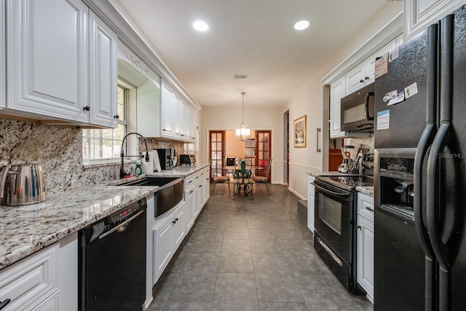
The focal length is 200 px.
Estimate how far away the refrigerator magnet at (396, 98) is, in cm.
106.6
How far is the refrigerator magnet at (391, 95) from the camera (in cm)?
112.3
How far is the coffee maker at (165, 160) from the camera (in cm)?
328.7
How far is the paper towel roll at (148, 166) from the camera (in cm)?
262.3
